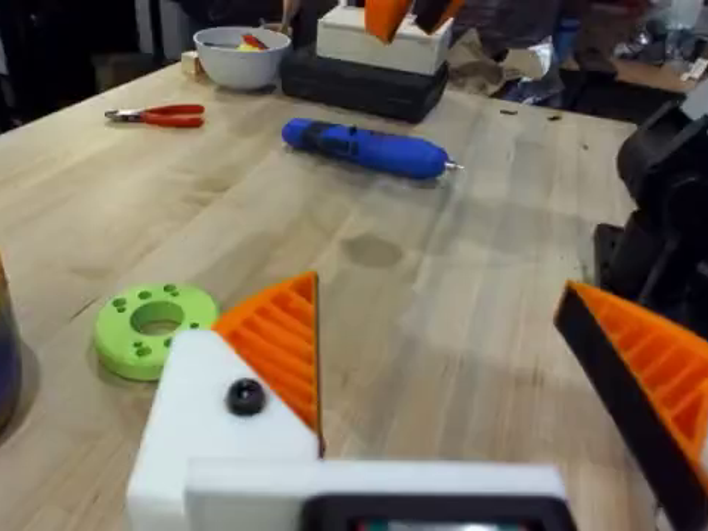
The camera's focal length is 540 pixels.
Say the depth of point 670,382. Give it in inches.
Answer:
6.6 in
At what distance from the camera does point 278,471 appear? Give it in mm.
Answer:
102 mm
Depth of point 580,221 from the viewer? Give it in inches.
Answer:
23.5 in
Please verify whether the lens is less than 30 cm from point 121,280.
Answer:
no
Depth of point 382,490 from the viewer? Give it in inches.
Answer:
4.0 in
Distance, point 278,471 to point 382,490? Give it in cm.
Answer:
2.0 cm
